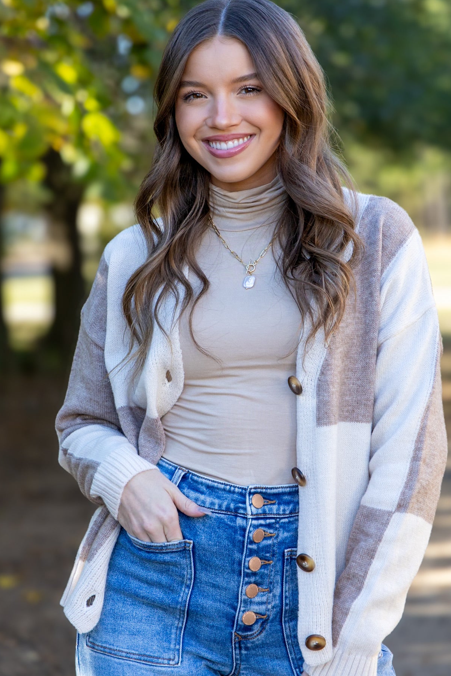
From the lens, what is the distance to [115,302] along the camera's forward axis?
2.21 m

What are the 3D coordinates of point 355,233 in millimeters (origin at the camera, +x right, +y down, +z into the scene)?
(284, -228, 1984)

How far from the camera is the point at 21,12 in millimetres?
4195

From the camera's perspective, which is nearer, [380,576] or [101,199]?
[380,576]

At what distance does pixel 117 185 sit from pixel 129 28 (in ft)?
2.47

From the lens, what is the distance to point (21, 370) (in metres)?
13.8

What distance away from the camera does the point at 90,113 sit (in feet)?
13.9

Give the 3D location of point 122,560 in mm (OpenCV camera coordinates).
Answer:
(-237, 510, 2094)

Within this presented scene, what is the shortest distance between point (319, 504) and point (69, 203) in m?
12.4

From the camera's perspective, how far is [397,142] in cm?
1300

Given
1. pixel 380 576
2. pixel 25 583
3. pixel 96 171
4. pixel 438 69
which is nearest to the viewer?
pixel 380 576

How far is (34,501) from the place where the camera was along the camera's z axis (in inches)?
319

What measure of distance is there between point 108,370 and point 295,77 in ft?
2.66

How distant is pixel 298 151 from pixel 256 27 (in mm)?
297

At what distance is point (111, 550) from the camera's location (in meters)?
2.12

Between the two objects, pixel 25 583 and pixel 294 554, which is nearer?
pixel 294 554

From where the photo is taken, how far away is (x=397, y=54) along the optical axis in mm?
10629

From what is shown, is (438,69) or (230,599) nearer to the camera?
(230,599)

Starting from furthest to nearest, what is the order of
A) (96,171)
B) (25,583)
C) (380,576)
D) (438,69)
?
(438,69)
(25,583)
(96,171)
(380,576)

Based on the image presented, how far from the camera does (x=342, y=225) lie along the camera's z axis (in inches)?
78.8

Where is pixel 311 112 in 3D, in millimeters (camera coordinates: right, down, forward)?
(200, -524, 2102)

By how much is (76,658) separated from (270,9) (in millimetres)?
1551

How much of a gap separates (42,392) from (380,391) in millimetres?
11292
